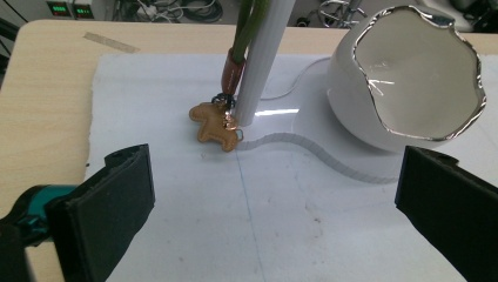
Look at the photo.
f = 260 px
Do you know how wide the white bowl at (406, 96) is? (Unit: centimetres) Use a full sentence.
Edge to edge, the white bowl at (406, 96) spans 13.4 cm.

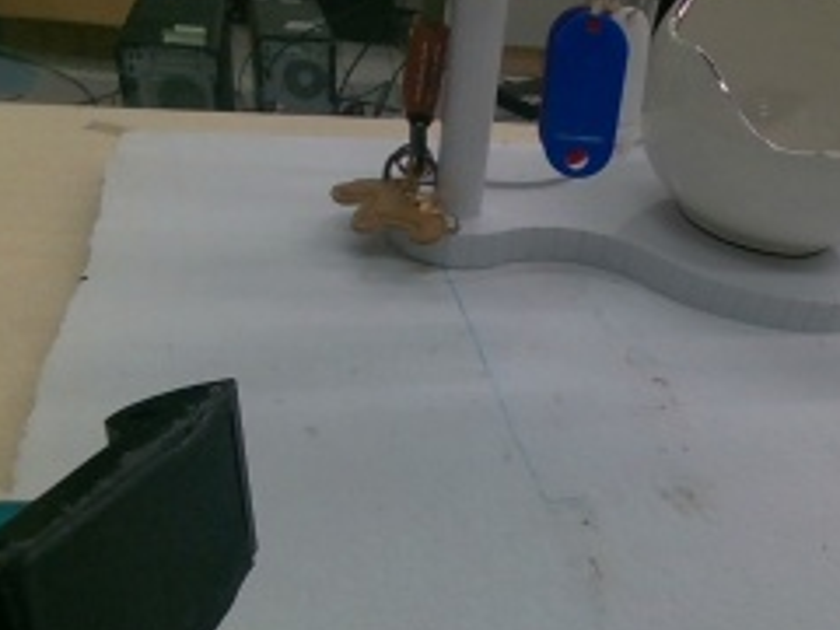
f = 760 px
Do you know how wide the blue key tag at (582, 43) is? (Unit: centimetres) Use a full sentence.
Edge to edge, the blue key tag at (582, 43) spans 2.7 cm.

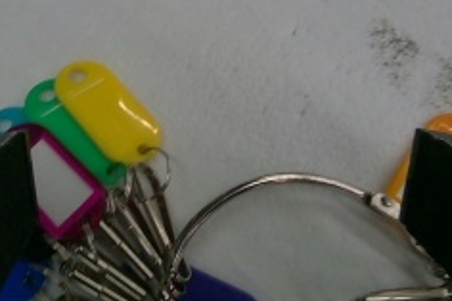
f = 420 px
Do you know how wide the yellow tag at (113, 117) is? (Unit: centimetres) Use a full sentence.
Edge to edge, the yellow tag at (113, 117) spans 2.1 cm.

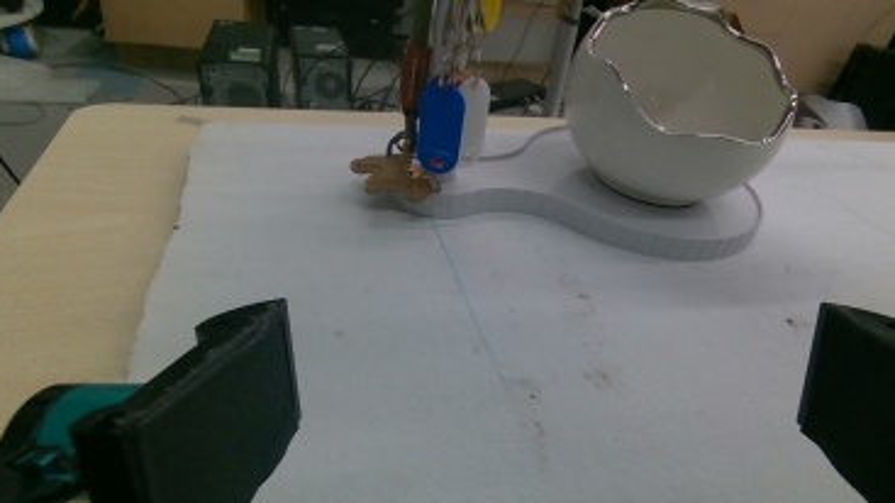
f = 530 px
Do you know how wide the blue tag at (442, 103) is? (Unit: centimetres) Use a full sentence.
Edge to edge, the blue tag at (442, 103) spans 2.2 cm.

